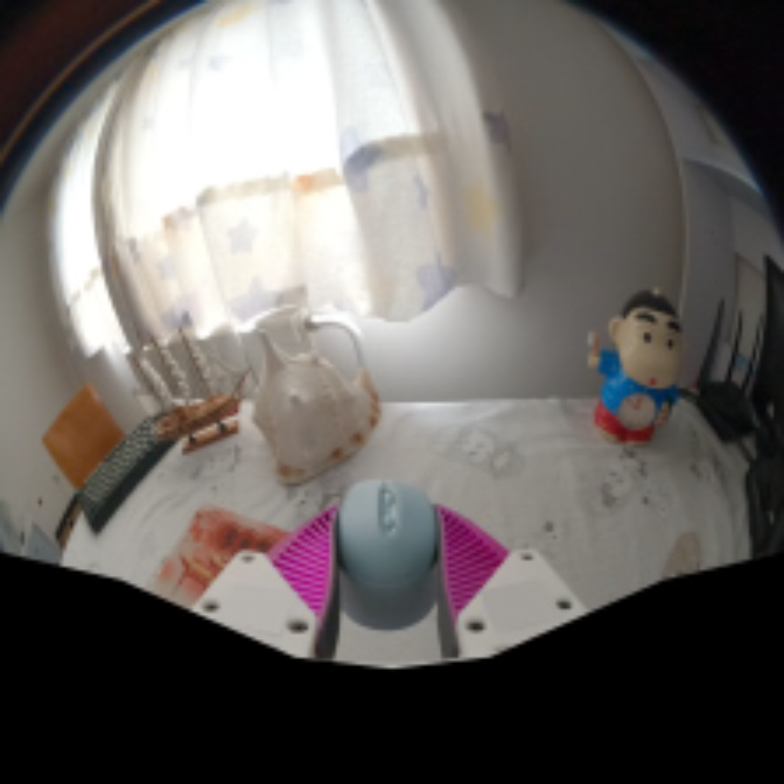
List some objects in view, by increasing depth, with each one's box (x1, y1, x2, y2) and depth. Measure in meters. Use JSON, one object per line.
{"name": "cartoon boy figurine", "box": [588, 290, 682, 444], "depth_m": 0.308}
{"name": "red patterned cloth", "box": [150, 508, 287, 606], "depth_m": 0.327}
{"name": "wooden model ship", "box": [130, 329, 248, 452], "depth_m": 0.460}

